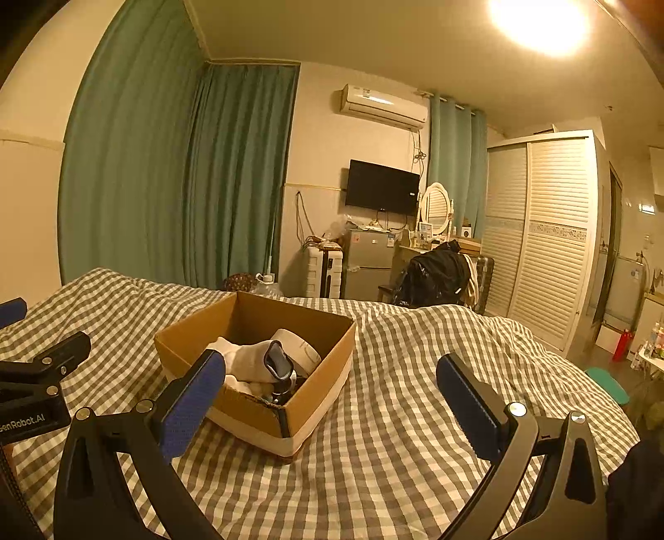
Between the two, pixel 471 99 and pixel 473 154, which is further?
pixel 473 154

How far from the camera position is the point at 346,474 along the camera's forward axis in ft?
0.643

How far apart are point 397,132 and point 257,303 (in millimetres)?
2516

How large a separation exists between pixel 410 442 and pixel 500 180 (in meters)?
3.028

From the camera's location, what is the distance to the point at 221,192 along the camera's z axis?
2109mm

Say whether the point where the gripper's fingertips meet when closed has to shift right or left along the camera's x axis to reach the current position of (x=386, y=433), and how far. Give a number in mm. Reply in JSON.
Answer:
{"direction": "right", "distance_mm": 60}

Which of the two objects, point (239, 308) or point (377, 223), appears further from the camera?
point (377, 223)

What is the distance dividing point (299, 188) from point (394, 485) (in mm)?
2290

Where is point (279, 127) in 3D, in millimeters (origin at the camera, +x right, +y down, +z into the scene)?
(-491, -1419, 2057)

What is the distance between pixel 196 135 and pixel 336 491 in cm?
253.3

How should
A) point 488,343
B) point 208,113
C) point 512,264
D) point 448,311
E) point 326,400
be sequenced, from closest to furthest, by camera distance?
point 326,400
point 488,343
point 448,311
point 208,113
point 512,264

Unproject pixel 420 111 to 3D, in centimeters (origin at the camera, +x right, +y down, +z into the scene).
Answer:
(90.1, -170.0, 207.8)

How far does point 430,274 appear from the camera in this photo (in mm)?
1365

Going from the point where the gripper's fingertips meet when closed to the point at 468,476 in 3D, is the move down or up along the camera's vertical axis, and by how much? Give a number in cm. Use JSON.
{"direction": "down", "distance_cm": 13.7}

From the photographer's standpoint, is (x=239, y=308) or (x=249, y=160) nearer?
(x=239, y=308)

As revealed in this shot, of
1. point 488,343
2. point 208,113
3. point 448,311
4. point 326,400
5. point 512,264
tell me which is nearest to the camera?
point 326,400

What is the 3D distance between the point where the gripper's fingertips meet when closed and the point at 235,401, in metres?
0.153

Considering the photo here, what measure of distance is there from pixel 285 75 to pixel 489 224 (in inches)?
107.07

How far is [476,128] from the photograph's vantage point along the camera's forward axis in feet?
7.581

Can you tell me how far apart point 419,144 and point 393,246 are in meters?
1.227

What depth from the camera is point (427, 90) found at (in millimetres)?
2133

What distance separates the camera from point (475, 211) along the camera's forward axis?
2.530 m

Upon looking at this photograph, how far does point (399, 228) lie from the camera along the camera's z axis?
242.7cm

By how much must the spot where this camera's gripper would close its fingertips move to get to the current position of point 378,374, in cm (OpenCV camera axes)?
(7.0, 10.8, 24.1)

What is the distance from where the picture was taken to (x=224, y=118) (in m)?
1.899

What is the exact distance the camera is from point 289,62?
1847 millimetres

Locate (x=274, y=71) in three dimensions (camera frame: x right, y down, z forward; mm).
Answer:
(-569, -2055, 1871)
